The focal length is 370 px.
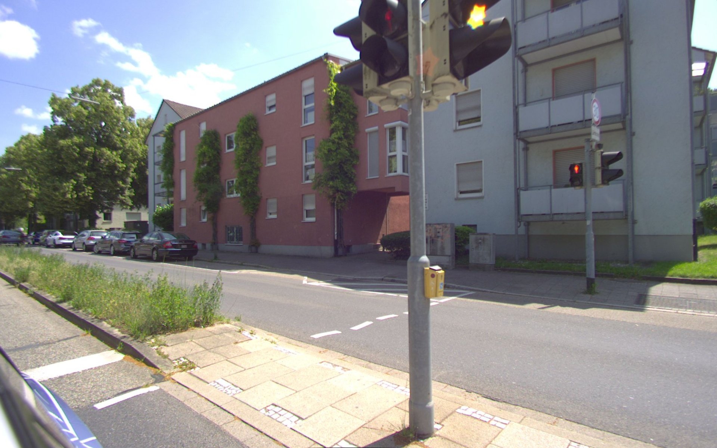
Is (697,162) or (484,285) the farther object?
(697,162)

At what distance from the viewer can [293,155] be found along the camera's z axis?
1881cm

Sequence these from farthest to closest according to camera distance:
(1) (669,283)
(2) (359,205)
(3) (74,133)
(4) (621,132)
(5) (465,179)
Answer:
(3) (74,133), (2) (359,205), (5) (465,179), (4) (621,132), (1) (669,283)

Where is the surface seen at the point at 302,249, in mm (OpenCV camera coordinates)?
(-2502, 1270, 18336)

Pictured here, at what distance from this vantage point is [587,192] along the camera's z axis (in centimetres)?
1123

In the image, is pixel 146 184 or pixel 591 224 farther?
pixel 146 184

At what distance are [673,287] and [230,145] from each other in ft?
74.5

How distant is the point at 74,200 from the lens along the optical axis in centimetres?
3504

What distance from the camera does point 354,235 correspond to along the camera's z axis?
18.3 metres

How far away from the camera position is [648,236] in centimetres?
1129

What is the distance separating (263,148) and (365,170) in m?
6.82

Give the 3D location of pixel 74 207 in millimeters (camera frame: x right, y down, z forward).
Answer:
(-26461, -1415, 35424)

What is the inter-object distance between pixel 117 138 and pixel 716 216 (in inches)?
1826

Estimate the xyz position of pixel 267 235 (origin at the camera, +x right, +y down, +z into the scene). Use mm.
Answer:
(-4605, 679, 20168)

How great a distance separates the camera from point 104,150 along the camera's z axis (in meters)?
36.6

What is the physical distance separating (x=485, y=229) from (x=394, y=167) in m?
4.59

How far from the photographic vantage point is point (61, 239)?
99.1 ft

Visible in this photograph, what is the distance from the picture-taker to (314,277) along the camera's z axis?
40.5 feet

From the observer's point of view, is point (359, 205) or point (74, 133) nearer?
point (359, 205)

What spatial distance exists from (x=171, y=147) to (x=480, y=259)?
962 inches

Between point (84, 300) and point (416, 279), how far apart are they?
7.94 meters

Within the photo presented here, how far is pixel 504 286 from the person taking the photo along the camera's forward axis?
31.4 ft

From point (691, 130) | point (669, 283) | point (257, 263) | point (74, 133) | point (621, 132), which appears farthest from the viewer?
point (74, 133)
